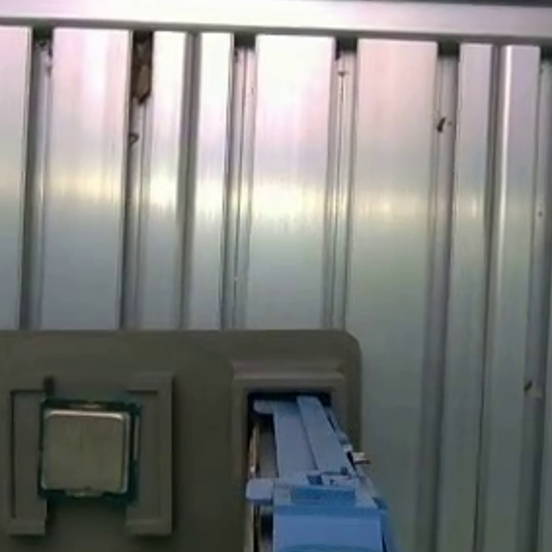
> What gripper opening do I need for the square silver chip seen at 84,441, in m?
Looks like 0.034 meters.
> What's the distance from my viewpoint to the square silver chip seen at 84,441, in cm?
Somewhere near 28.3 centimeters.
